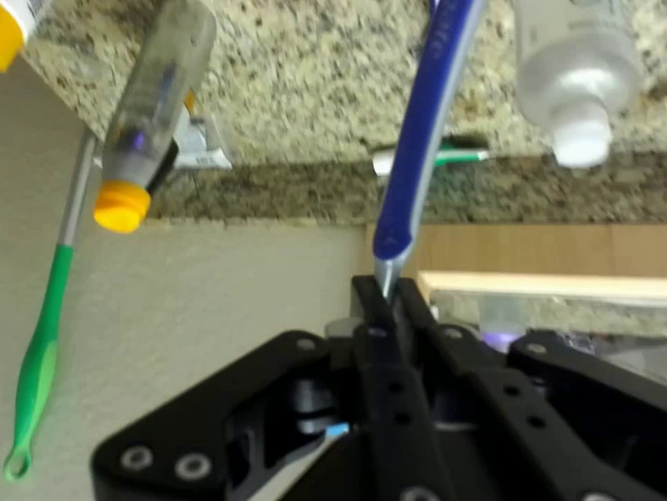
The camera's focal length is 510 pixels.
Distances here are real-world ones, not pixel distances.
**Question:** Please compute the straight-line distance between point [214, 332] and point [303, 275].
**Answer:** 11.8 centimeters

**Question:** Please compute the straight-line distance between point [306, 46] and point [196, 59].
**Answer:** 9.5 centimeters

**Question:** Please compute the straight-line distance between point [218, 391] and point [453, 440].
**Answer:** 4.6 centimeters

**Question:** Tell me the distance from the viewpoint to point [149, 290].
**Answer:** 58.6 centimeters

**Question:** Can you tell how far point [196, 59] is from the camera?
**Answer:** 39.1 centimeters

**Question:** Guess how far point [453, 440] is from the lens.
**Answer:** 9.5 centimeters

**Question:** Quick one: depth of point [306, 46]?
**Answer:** 43.0 centimeters

